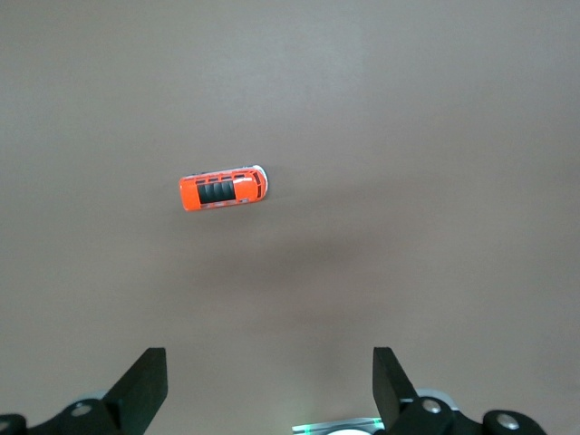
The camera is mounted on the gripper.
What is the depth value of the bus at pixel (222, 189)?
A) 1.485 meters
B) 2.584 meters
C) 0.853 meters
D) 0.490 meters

D

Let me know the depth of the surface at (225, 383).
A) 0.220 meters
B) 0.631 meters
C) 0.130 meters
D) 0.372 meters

B

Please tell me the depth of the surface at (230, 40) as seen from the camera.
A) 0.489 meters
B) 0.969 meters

A

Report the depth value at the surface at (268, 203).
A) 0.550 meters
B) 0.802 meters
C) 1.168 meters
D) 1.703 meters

A

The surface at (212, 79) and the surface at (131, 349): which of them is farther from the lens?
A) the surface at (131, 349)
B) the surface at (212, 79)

A

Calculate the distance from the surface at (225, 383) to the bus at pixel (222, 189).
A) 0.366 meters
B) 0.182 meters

A

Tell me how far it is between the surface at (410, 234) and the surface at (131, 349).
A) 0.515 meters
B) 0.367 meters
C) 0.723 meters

A

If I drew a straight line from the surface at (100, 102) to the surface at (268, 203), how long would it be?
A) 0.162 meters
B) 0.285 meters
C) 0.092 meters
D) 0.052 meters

B

